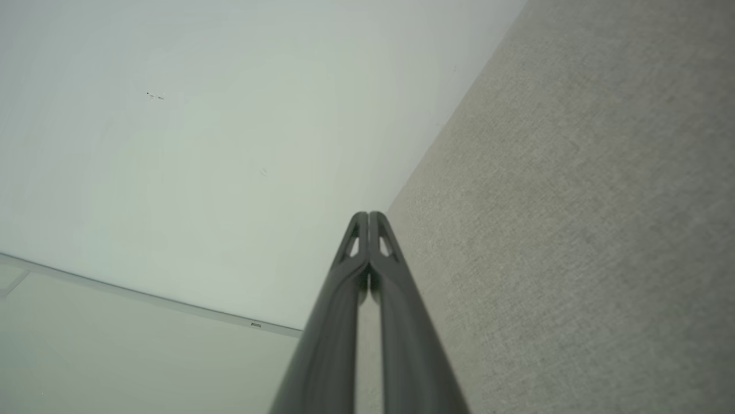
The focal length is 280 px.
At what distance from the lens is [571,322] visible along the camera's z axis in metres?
0.146

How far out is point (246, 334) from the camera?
1053mm

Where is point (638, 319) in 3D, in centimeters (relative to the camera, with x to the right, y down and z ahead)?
(12.3, 5.2, 12.0)

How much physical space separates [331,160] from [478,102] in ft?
1.236

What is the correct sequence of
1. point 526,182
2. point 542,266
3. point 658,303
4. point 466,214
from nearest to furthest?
point 658,303 → point 542,266 → point 526,182 → point 466,214

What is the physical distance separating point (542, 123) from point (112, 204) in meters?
0.978

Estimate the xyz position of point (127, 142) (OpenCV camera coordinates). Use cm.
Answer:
(-54.8, -14.1, 62.6)

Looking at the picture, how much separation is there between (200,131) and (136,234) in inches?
17.54

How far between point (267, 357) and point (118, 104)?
0.952 metres

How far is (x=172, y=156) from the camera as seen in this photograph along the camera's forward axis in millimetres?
644

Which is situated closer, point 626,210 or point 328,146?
point 626,210

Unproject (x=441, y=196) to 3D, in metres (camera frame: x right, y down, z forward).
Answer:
(0.085, -0.008, 0.318)

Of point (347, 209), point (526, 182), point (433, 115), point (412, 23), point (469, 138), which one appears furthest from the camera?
point (347, 209)

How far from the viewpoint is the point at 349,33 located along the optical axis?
0.481m

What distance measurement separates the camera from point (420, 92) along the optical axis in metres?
0.536

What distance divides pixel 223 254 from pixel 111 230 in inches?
12.98

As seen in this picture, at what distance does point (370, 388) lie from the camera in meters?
0.324

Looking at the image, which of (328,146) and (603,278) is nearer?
(603,278)

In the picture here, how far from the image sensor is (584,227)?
0.156 metres

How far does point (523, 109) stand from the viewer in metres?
0.235

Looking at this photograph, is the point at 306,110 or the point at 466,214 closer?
the point at 466,214

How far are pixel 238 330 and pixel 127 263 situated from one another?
0.441 metres

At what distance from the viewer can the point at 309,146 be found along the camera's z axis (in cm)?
61.4
